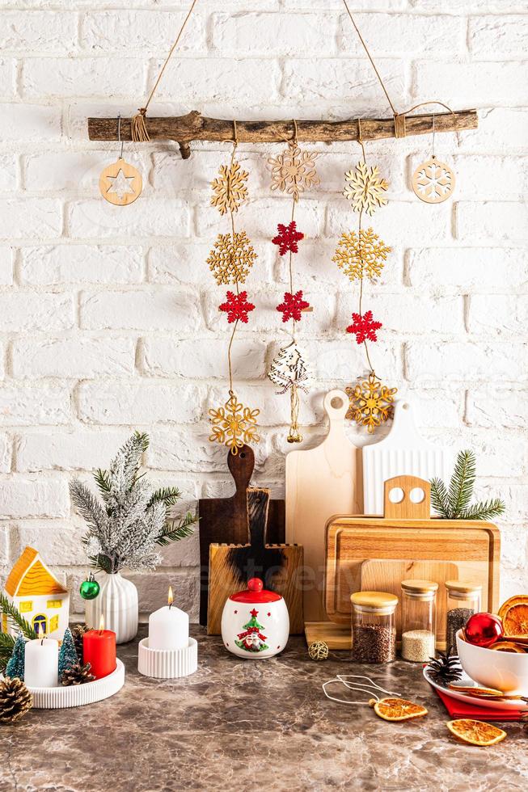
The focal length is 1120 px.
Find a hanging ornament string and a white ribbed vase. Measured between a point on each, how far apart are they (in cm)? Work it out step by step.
Hanging ornament string: pixel (236, 302), depth: about 180.3 cm
White ribbed vase: pixel (115, 606), depth: about 172.0 cm
Offset in the image plane: about 51.0 cm
Depth offset = 180.3 - 172.0 = 8.3 cm
Distance = sqrt(offset in the image plane^2 + depth offset^2) = sqrt(51.0^2 + 8.3^2) = 51.7 cm
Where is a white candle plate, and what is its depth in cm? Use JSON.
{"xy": [79, 692], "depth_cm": 151.6}
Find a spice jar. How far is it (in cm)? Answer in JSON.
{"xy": [419, 620], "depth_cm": 168.3}
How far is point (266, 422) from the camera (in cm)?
185.8
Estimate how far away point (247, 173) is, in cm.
179.9
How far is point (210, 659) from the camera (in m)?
1.67
